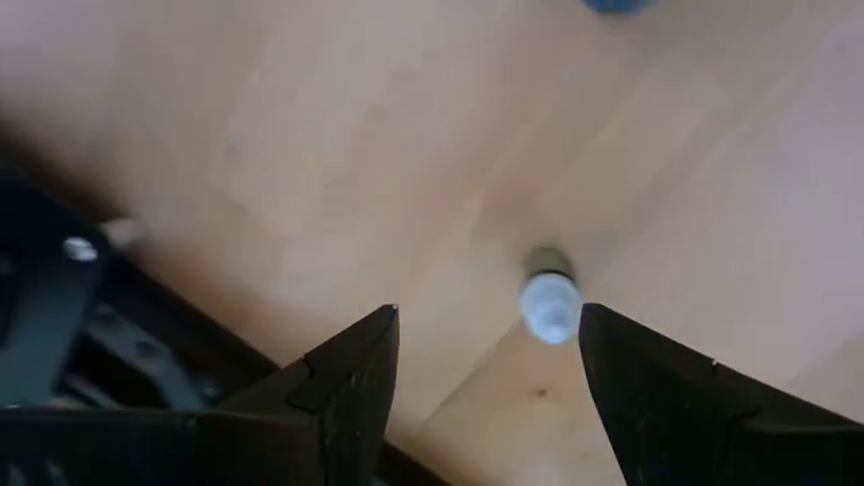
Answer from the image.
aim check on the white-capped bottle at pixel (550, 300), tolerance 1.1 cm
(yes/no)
No.

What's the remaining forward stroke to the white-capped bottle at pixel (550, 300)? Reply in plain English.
That'd be 2.4 cm.

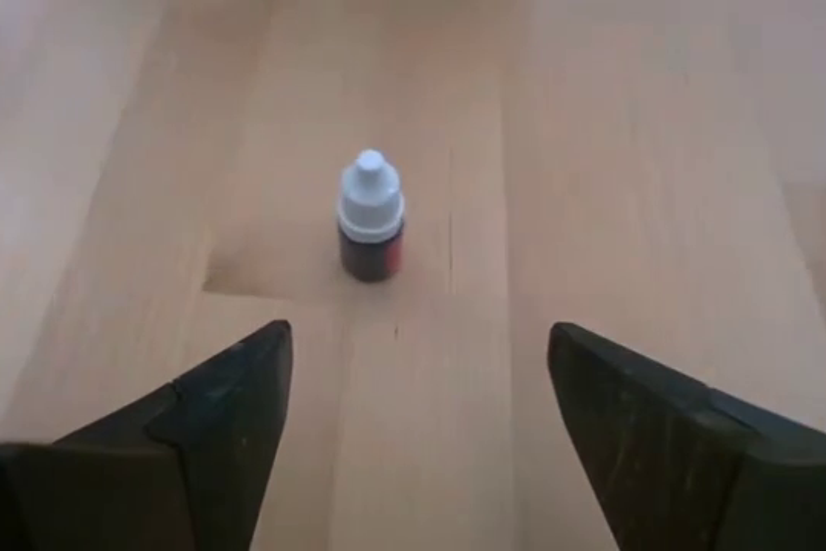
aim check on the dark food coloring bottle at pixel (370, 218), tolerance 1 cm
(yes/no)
No.

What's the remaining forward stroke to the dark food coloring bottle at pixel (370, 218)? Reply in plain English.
That'd be 2.4 cm.

